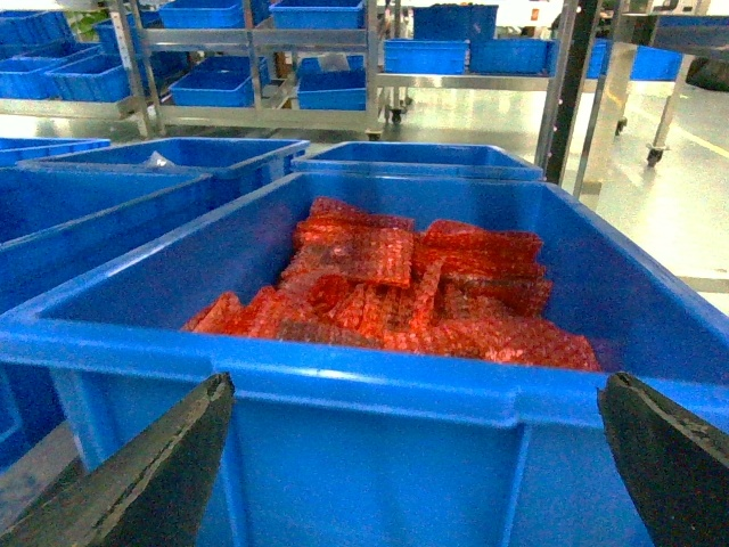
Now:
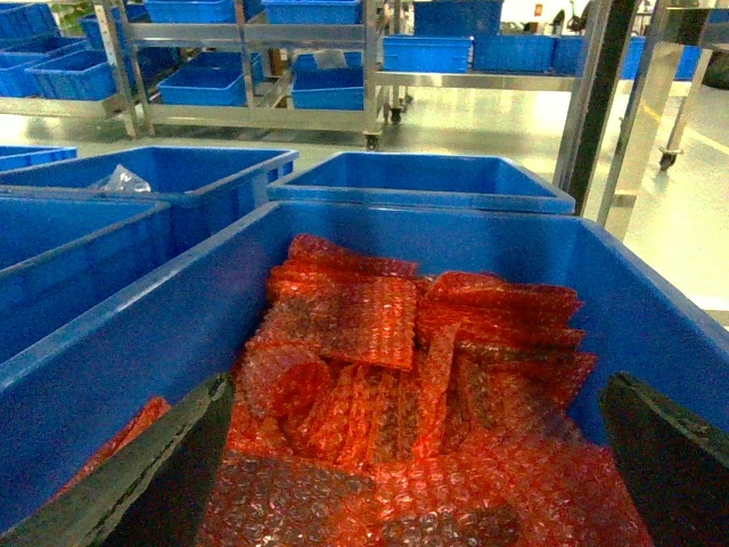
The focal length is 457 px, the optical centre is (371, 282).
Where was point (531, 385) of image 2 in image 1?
[502, 305]
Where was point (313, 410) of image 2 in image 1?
[337, 305]
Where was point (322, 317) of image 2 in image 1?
[339, 255]
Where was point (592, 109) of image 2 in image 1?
[564, 102]
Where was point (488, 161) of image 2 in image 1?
[478, 148]
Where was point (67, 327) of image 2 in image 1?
[175, 230]
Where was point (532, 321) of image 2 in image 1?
[504, 259]
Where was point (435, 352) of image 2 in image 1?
[427, 275]
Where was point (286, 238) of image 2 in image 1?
[307, 201]
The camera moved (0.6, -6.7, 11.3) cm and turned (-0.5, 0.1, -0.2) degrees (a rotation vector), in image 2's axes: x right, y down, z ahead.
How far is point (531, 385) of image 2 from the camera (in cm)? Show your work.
In image 1: (502, 305)
Lens distortion: small
Without the rotation = (502, 305) rotated by (0.5, -0.1, 0.2) degrees = (501, 301)
Disparity in y = 301 − 385 = -84 px
Pixels from centre = 301 − 282 = 19 px
Depth = (focal length × move down − pixels from centre × move ahead) ÷ disparity = (457 × (-6.7) − 19 × 11.3) ÷ (-84) = (-3061.9 − 214.7) ÷ (-84) = -3276.6 ÷ (-84) = 39.0 cm
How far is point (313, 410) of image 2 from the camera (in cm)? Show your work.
In image 1: (337, 305)
Lens distortion: small
Without the rotation = (337, 305) rotated by (0.5, -0.1, 0.2) degrees = (336, 301)
Disparity in y = 301 − 410 = -109 px
Pixels from centre = 301 − 282 = 19 px
Depth = (focal length × move down − pixels from centre × move ahead) ÷ disparity = (457 × (-6.7) − 19 × 11.3) ÷ (-109) = (-3061.9 − 214.7) ÷ (-109) = -3276.6 ÷ (-109) = 30.1 cm
